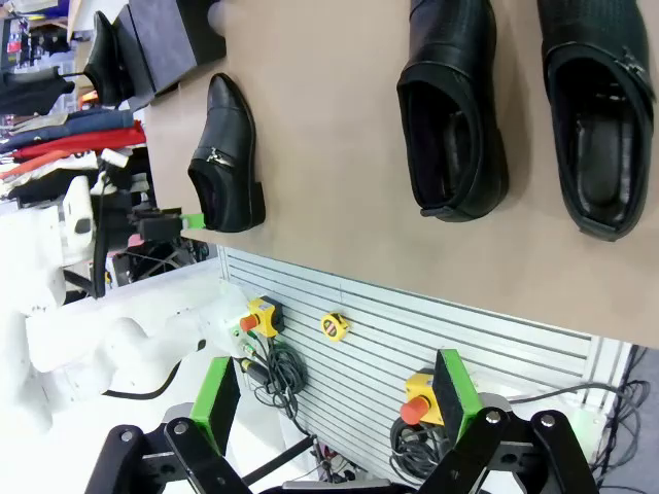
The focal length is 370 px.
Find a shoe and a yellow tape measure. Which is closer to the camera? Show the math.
Shoe: at (602, 190), depth ≈ 18.7 cm
Yellow tape measure: at (333, 324), depth ≈ 76.7 cm
Depths: 18.7 < 76.7
Closer to the camera: shoe
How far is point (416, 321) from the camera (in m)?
0.62
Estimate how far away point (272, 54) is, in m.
0.50
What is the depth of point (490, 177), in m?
0.27
